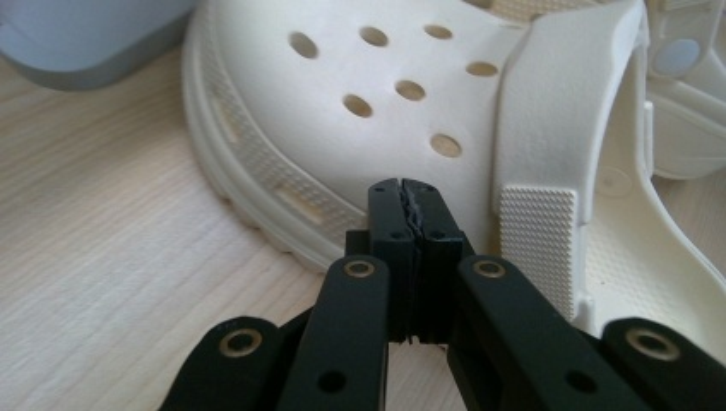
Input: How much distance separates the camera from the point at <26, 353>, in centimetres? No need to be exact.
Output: 12 cm
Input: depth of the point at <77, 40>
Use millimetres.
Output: 141 mm
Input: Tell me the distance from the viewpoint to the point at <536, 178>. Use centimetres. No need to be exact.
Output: 9 cm
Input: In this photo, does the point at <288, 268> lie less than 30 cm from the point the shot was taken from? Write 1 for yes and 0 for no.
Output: 1
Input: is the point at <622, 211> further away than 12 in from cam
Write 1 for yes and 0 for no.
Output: 0
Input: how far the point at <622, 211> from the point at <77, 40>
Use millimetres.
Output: 226 mm
